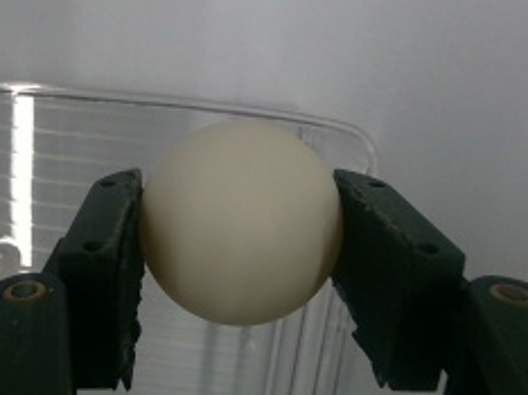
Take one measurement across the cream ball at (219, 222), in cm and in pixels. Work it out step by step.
Real size ≈ 3.3 cm
Opposite edges: (143, 222), (339, 222)
Size in pixels = 339 − 143 = 196 px
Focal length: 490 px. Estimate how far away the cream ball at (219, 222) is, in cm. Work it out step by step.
Depth = focal length × real size / size in pixels = 490 × 3.3 / 196 = 8.2 cm
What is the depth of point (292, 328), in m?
0.226
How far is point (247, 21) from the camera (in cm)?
19.3
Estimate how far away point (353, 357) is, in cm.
22.9
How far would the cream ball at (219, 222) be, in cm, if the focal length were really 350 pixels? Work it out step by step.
Depth = focal length × real size / size in pixels = 350 × 3.3 / 196 = 5.9 cm
